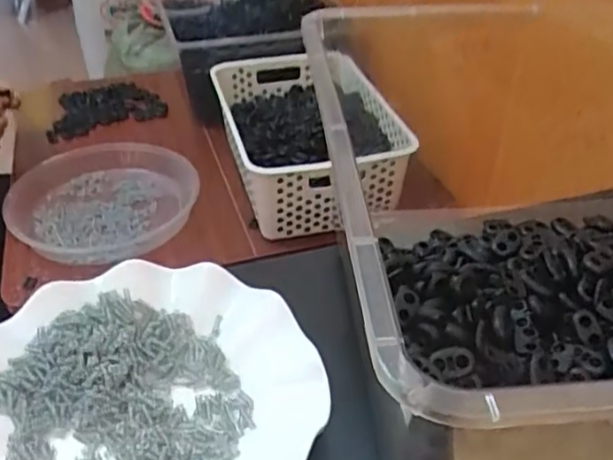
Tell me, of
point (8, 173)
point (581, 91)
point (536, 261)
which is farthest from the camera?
point (8, 173)

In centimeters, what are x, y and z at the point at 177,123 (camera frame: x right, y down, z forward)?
(-21.7, -18.0, 105.3)

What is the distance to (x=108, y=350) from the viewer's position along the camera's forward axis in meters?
0.327

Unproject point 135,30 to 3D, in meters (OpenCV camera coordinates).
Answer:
(-0.434, -0.509, 1.589)

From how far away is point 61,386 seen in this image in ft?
1.040

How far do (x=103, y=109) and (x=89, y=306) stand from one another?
77.0 cm

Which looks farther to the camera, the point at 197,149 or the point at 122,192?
the point at 197,149

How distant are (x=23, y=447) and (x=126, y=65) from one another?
1334 millimetres

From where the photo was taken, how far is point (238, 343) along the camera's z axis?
13.72 inches

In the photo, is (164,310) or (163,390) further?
(164,310)

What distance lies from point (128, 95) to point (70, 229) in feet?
1.323

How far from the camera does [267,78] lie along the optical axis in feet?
3.183

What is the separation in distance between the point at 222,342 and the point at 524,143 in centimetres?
44.5

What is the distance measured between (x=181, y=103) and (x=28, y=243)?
40.8 centimetres

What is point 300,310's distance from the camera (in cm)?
39.6

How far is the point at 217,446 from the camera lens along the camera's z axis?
29.9 centimetres

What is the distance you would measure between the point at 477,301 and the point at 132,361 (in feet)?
0.602

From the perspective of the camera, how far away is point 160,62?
1.416m

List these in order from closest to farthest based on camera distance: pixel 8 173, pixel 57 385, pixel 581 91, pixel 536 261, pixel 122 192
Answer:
pixel 57 385, pixel 536 261, pixel 581 91, pixel 122 192, pixel 8 173

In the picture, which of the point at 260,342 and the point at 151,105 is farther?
the point at 151,105

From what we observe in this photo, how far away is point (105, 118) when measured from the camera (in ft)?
3.453

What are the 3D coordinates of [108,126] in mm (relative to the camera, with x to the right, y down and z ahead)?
(-332, -175, 1046)

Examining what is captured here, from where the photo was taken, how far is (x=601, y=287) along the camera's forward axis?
1.092 feet
